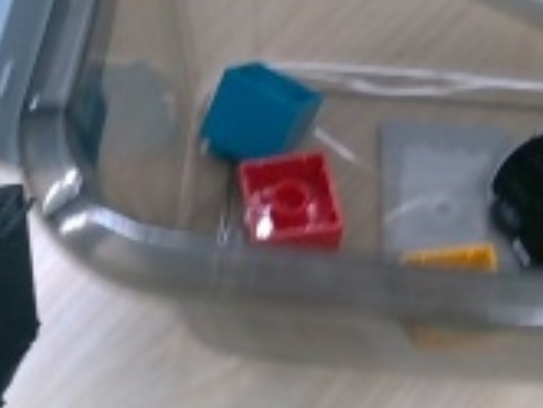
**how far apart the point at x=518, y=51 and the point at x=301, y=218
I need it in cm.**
My estimate is 13.8 centimeters.

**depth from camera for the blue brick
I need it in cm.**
Approximately 26.2 centimeters.

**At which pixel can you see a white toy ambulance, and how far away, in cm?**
The camera can't see the white toy ambulance from here.

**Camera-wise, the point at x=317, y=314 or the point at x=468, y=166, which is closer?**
The point at x=317, y=314, it seems.

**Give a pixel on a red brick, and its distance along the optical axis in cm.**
x=294, y=199, 25.8 centimeters

